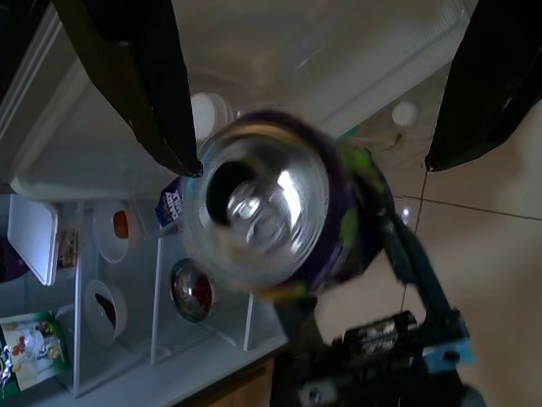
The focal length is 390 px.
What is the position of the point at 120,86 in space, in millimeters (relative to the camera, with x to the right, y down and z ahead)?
(-29, -22, 75)

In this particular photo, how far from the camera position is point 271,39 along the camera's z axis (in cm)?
34.5

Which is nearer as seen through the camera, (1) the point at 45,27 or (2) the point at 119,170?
(1) the point at 45,27

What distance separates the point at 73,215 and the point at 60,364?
0.875ft

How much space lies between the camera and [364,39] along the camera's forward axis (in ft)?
1.041

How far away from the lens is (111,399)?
2.144 ft

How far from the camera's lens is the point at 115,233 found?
0.692m

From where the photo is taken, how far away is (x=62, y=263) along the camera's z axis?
0.579m

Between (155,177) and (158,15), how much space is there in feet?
1.333

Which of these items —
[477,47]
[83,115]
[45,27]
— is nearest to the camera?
[477,47]

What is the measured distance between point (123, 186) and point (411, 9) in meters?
0.346

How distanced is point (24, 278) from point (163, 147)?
0.737 meters

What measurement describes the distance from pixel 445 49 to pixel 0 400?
2.477 ft

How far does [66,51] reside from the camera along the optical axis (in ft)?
0.839

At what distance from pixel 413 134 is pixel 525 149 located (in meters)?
0.397

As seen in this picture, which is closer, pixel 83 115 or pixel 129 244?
pixel 83 115

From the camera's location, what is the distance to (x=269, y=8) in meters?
0.307

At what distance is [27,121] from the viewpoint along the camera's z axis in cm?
30.6

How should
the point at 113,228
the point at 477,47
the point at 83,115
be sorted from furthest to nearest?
the point at 113,228
the point at 83,115
the point at 477,47

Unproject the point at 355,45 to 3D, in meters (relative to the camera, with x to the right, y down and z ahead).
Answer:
(0.070, -0.131, 0.323)

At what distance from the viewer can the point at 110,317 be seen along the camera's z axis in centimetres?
75.6

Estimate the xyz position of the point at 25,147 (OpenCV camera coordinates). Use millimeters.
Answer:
(-213, -48, 337)
